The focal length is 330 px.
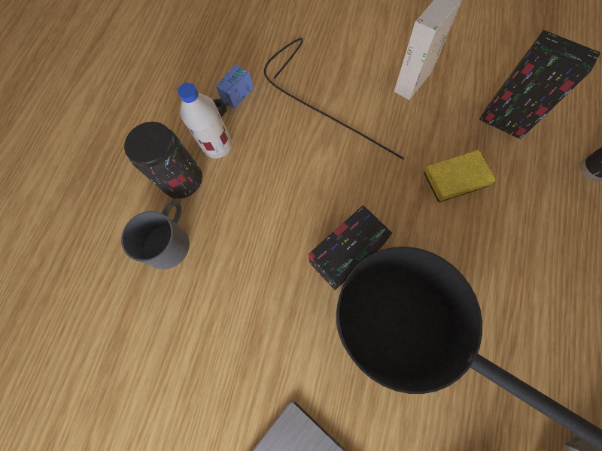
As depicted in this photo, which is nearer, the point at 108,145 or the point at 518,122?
the point at 518,122

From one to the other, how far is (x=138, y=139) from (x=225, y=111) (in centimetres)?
23.1

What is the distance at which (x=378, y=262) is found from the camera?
57.4 centimetres

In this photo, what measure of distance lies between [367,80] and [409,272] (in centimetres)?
42.7

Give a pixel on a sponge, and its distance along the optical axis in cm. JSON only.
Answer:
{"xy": [459, 176], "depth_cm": 62.0}

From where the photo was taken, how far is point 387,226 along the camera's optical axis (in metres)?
0.627

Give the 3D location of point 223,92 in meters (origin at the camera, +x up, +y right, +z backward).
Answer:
(0.278, -0.162, -0.691)

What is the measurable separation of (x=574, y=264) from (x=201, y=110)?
70.5 cm

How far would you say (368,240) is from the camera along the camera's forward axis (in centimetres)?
54.0

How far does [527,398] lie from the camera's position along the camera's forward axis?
418mm

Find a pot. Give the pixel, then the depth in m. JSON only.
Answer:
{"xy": [427, 331], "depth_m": 0.563}

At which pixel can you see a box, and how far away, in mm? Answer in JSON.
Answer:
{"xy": [539, 83], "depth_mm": 550}

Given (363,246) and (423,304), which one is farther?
(423,304)

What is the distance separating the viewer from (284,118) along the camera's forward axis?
0.713m

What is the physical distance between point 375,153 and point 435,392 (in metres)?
0.443

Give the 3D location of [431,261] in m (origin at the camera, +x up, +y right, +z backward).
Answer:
(-0.057, 0.203, -0.517)

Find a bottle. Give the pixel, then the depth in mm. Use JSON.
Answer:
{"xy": [204, 122], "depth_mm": 582}

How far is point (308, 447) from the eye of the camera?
0.515m

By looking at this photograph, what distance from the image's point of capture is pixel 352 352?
56.0 centimetres

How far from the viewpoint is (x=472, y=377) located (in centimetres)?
54.2
